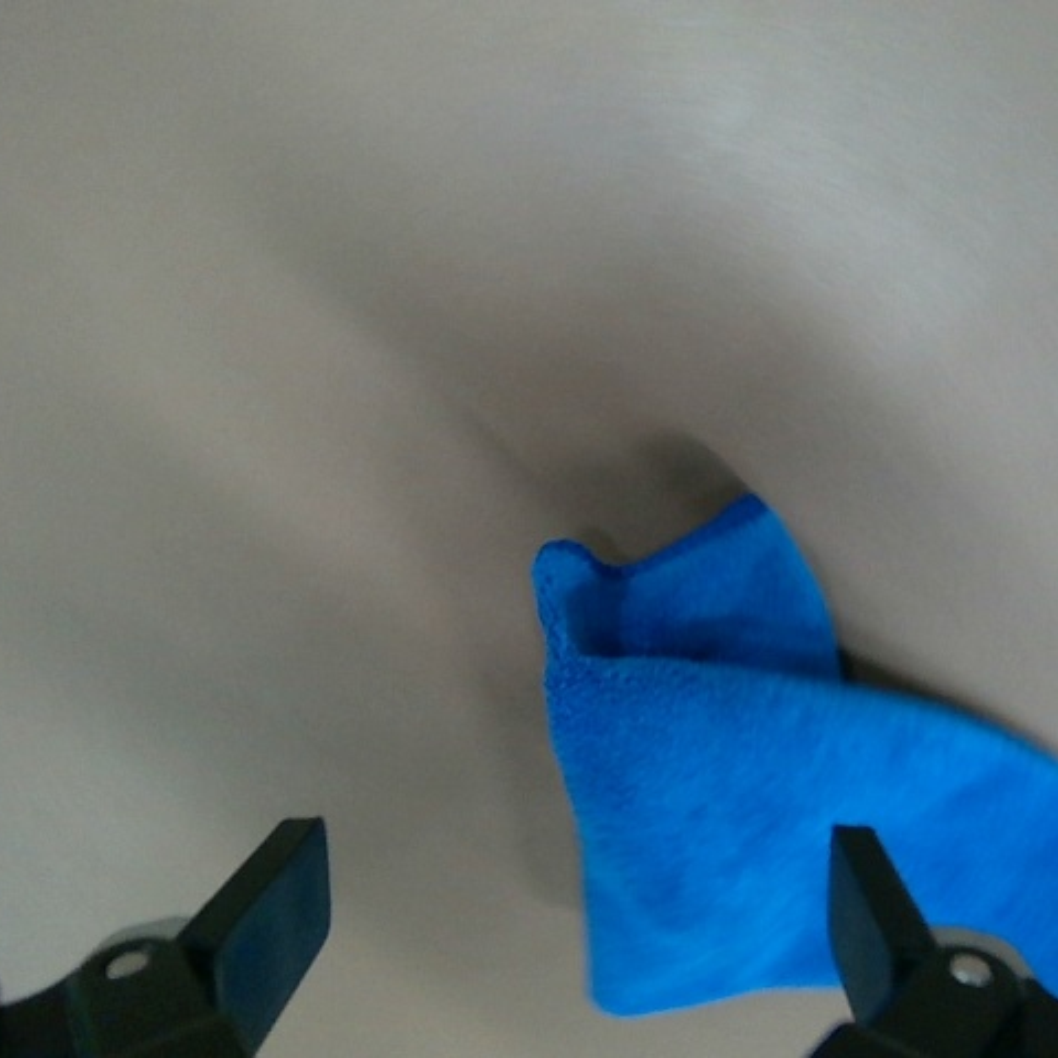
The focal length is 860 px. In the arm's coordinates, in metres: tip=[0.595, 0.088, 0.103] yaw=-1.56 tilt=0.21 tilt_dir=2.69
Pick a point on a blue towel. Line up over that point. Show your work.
Blue towel: at (717, 743)
Where the gripper would land: (612, 730)
Offset right in the image ≈ 0.025 m
Offset up in the image ≈ -0.009 m
Image right, in the arm's axes = (cos(yaw), sin(yaw)) = (cos(-1.56), sin(-1.56)) = (0.011, -1.000)
Image up, in the arm's axes = (-sin(yaw), cos(yaw)) = (1.000, 0.011)
Move = offset right × image right + offset up × image up = 0.025 × (0.011, -1.000) + (-0.009) × (1.000, 0.011) = (-0.009, -0.025) m
New position = tip + move = (0.595, 0.088) + (-0.009, -0.025) = (0.586, 0.063) m
Length of the move = √((-0.009)² + (-0.025)²) = 0.027 m
Lined up to begin with (within 0.02 m)? 0.027 ≥ 0.02, so no
